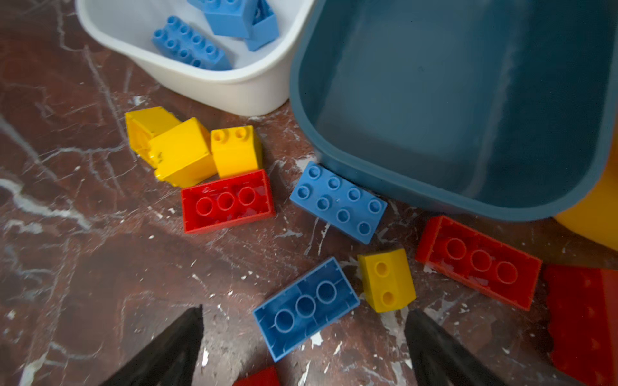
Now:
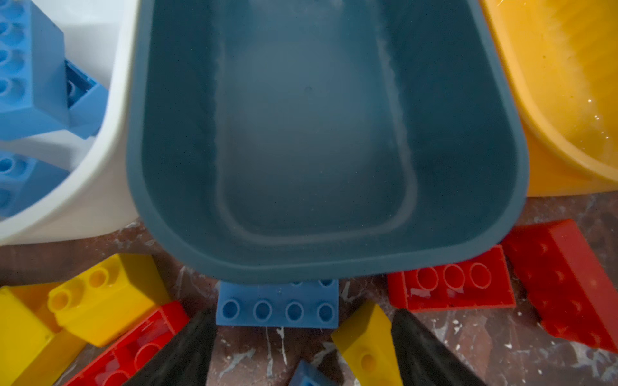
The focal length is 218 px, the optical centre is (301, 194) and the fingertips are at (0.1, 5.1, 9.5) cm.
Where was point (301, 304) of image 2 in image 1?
[349, 214]
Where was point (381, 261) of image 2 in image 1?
[432, 188]
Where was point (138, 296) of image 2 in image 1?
[253, 157]
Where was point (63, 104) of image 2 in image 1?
[250, 22]
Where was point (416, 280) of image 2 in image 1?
[445, 246]
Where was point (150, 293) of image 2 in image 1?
[258, 161]
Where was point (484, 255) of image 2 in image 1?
[519, 259]
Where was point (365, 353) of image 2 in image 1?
[381, 261]
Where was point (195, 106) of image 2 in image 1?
[330, 50]
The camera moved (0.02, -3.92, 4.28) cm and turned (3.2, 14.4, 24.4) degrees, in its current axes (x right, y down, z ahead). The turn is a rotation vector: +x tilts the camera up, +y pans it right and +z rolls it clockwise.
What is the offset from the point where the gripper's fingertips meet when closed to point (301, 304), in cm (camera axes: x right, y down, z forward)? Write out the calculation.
Same point in image 1: (349, 214)
Lens distortion: small
Without the rotation = (349, 214) rotated by (-3.2, -14.4, -24.4) degrees = (302, 216)
Parallax in y = 216 − 304 = -88 px
Pixels from centre = 216 − 194 = 22 px
Depth = (focal length × move down − pixels from centre × move ahead) ÷ parallax = (218 × (-3.92) − 22 × 4.28) ÷ (-88) = (-854.56 − 94.16) ÷ (-88) = -948.72 ÷ (-88) = 10.8 cm
Right of the camera ≈ 0.0 cm
Down from the camera ≈ 5.1 cm
From the fingertips = (right, down, depth) − fingertips = (0.0, 5.1, 10.8) − (0.1, 5.1, 9.5) = (-0.1, 0.0, 1.3) cm
Between the fingers? maybe
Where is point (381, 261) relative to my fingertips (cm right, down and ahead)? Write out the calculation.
Same point in image 1: (432, 188)
Lens distortion: small
Without the rotation = (432, 188) rotated by (-3.2, -14.4, -24.4) degrees = (357, 163)
Parallax in y = 163 − 261 = -98 px
Pixels from centre = 163 − 194 = -31 px
Depth = (focal length × move down − pixels from centre × move ahead) ÷ parallax = (218 × (-3.92) − (-31) × 4.28) ÷ (-98) = (-854.56 − (-132.68)) ÷ (-98) = -721.88 ÷ (-98) = 7.4 cm
Right of the camera ≈ 2.7 cm
Down from the camera ≈ 2.1 cm
From the fingertips = (right, down, depth) − fingertips = (2.7, 2.1, 7.4) − (0.1, 5.1, 9.5) = (2.6, -3.0, -2.1) cm
Between the fingers? no
